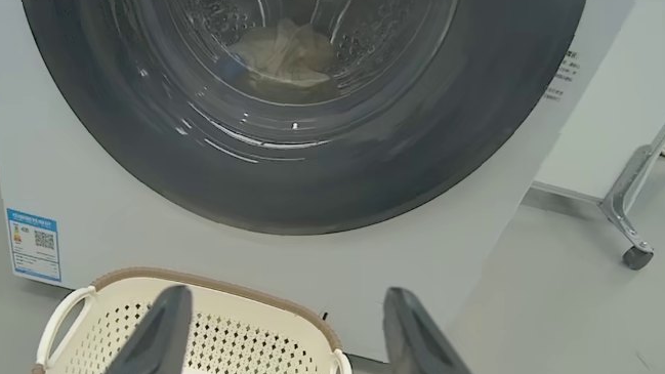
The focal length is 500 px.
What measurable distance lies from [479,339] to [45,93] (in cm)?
74.0

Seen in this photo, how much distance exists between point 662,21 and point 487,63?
91.7 centimetres

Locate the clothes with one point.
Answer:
(286, 55)

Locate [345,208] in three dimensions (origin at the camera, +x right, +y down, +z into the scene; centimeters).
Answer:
(1.3, 2.4, 52.8)

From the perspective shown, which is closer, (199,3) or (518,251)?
(199,3)

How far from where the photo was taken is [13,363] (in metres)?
0.563

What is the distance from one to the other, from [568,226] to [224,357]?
1.036 meters

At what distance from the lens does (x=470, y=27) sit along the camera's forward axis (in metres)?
0.465

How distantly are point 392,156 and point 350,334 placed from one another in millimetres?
290

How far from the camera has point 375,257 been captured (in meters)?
0.608

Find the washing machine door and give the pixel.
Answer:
(509, 76)

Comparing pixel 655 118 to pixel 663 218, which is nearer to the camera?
pixel 655 118

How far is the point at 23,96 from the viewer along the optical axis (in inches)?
20.23

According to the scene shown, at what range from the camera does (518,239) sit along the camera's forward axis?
1.199 meters

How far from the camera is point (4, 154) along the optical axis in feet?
1.798

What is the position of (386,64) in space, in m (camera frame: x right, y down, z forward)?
(0.053, -0.121, 0.521)

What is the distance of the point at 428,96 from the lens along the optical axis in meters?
0.497

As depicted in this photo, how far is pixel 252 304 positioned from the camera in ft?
1.923

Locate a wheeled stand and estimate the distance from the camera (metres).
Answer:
[629, 231], 1.265 metres

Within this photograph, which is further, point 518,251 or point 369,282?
point 518,251
